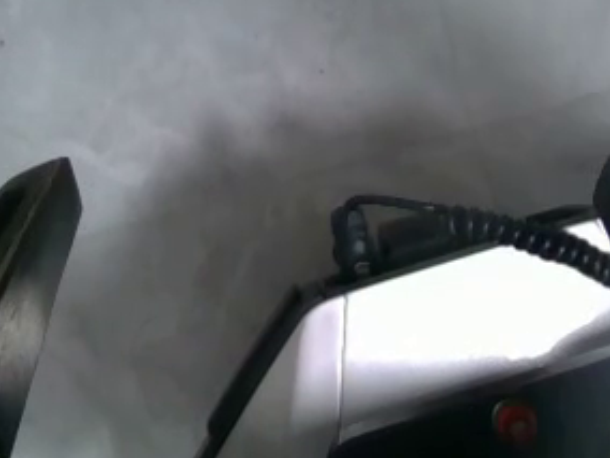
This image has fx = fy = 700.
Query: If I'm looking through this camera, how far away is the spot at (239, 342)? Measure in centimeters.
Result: 71.5 centimeters
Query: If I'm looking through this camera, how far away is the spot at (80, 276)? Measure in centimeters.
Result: 69.7 centimeters
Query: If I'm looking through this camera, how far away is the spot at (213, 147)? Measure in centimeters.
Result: 69.4 centimeters
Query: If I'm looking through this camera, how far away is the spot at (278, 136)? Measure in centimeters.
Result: 69.8 centimeters
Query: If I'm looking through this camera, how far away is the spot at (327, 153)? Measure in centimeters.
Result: 70.3 centimeters
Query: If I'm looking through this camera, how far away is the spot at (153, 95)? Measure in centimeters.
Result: 68.4 centimeters
